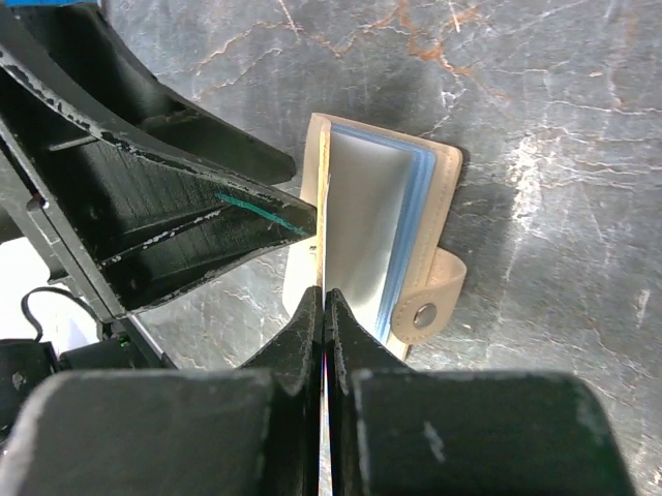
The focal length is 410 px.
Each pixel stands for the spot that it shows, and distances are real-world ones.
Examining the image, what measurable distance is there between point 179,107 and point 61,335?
55.8 centimetres

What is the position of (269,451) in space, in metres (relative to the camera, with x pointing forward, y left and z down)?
(0.037, 0.005, 0.018)

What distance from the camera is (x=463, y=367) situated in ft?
0.573

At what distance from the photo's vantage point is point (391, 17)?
17.2 cm

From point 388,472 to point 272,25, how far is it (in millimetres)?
240

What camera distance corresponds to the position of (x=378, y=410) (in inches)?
1.28

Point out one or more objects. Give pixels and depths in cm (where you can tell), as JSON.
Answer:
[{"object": "thin credit card", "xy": [326, 207]}, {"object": "blue cards", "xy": [405, 227], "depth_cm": 16.3}]

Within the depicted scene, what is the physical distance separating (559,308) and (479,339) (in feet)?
0.114

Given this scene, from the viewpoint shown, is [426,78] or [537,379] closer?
[537,379]

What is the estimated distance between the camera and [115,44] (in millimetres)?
177

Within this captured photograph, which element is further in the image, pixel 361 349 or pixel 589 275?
pixel 589 275

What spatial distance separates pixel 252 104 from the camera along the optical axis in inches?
9.58

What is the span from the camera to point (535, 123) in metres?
0.141

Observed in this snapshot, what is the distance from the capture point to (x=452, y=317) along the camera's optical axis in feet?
0.571

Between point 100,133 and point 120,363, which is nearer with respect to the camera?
point 100,133

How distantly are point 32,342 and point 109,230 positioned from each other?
0.309 m

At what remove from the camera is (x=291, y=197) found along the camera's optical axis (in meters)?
0.157

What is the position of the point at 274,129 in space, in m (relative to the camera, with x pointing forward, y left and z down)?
(0.234, 0.031, -0.069)
